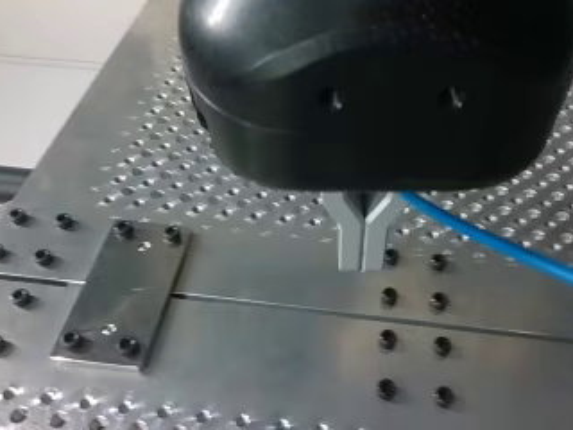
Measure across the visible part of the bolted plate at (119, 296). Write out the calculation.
Real size ≈ 5.2 cm
Edge pixels: (86, 281), (165, 311)
Size in pixels = sqrt((165 - 86)^2 + (311 - 281)^2) = 85 px
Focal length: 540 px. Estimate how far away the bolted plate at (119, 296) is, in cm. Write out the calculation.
Distance from the camera = focal length * real size / size in pixels = 540 * 5.2 / 85 = 33.0 cm
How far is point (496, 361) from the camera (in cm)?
30.5
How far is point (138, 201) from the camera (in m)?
0.372
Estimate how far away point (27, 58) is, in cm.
161.4
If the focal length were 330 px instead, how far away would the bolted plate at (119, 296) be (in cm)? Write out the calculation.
Distance from the camera = focal length * real size / size in pixels = 330 * 5.2 / 85 = 20.2 cm
